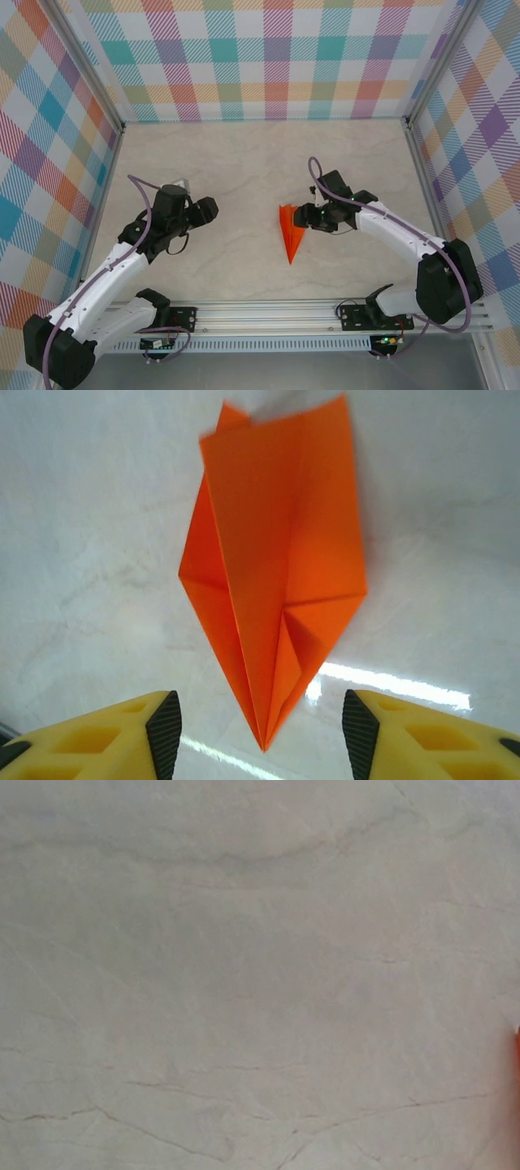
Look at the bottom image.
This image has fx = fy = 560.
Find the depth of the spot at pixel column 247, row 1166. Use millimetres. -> 254 mm
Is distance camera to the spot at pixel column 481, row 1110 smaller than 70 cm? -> yep
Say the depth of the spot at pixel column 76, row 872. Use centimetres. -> 26 cm
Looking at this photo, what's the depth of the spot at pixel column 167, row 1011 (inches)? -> 10 in
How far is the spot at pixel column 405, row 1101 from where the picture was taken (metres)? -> 0.30 m
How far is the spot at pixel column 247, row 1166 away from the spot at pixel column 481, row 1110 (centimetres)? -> 15 cm
